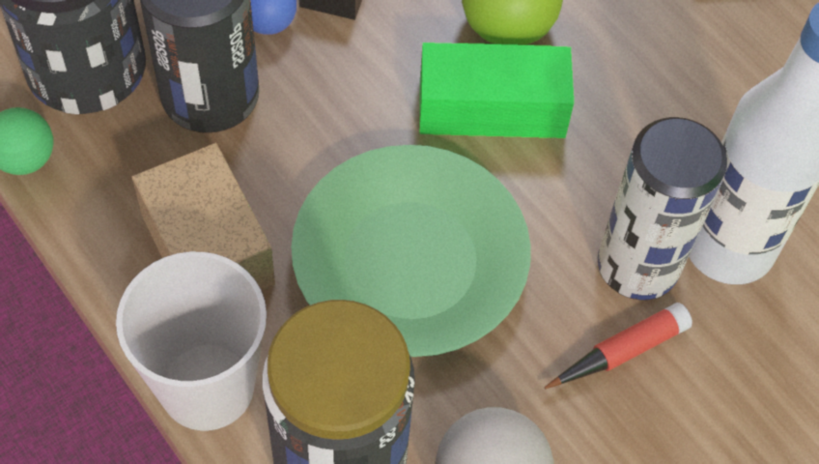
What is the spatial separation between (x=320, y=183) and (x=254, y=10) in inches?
5.34

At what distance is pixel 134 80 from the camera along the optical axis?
3.067 ft

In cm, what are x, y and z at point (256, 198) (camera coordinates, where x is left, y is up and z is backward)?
(9.9, 2.1, -91.1)

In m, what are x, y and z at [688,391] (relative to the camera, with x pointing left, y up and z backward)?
(-0.169, -0.096, -0.858)

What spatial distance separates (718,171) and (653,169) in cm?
3.6

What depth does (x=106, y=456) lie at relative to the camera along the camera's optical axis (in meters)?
1.782

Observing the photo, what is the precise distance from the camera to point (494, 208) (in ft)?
2.941

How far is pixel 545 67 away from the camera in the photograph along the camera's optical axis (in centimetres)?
91.9

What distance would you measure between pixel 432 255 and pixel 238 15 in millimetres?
191

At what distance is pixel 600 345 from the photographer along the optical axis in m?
0.853

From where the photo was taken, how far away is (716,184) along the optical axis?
775mm

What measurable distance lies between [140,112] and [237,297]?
0.651 feet

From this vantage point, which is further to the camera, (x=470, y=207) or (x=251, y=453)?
(x=470, y=207)

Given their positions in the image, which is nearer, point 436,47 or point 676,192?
point 676,192

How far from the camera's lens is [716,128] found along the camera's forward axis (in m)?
0.951

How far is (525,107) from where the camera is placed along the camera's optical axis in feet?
2.988
